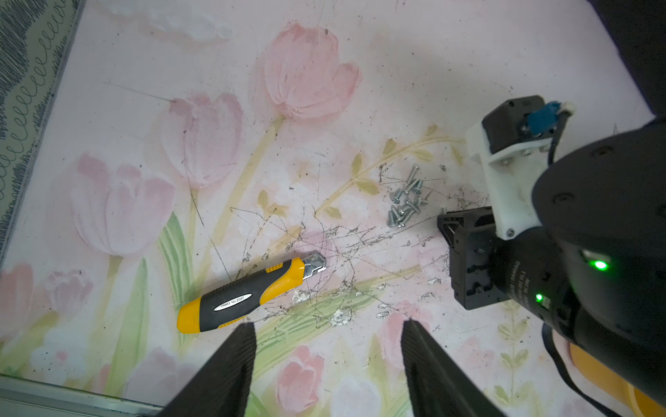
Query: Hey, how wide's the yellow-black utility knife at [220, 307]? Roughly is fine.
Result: 3 cm
